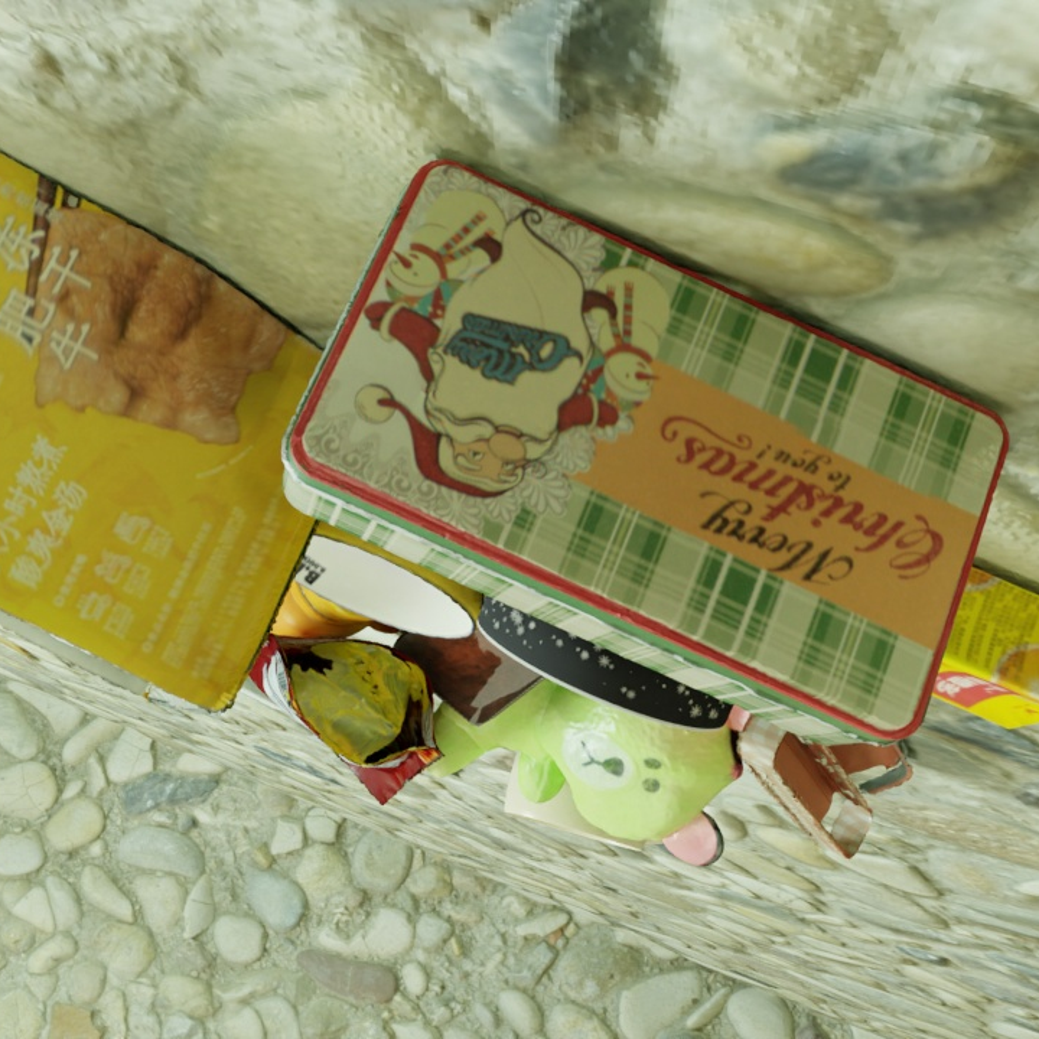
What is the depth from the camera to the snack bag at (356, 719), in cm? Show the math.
Opposite edges: (270, 634), (419, 773)
Physical size parallel to the image plane: about 12.4 cm
Size in the image = sqrt((419 - 270)^2 + (773 - 634)^2) = 204 px
Focal length: about 1320 px
Distance = focal length * physical size / size in the image = 1320 * 12.4 / 204 = 80.2 cm
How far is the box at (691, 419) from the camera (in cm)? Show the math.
Opposite edges: (343, 323), (962, 598)
Physical size parallel to the image plane: about 20.9 cm
Size in the image = sqrt((962 - 343)^2 + (598 - 323)^2) = 677 px
Distance = focal length * physical size / size in the image = 1320 * 20.9 / 677 = 40.8 cm
